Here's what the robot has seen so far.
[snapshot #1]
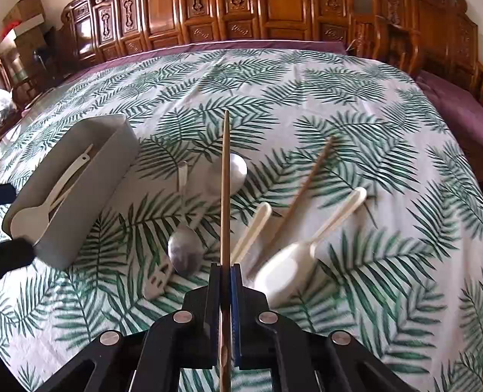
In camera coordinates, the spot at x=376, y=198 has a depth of 9 in.
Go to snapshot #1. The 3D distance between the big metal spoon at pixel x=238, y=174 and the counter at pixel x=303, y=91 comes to 9 in.
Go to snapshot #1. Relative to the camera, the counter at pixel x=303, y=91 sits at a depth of 15 in.
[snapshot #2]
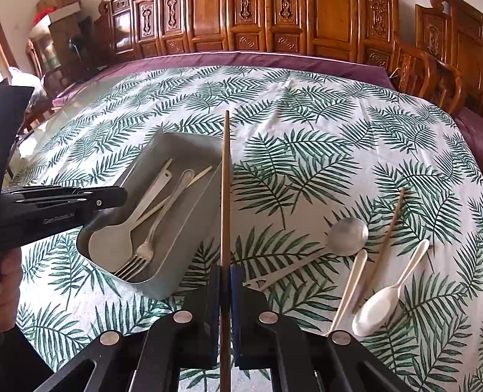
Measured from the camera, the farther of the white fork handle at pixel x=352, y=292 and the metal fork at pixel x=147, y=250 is the metal fork.
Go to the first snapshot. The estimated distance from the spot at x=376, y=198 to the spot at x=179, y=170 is 9 in.
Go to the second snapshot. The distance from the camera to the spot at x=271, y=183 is 12 in.
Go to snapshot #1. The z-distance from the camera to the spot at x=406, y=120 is 12 in.
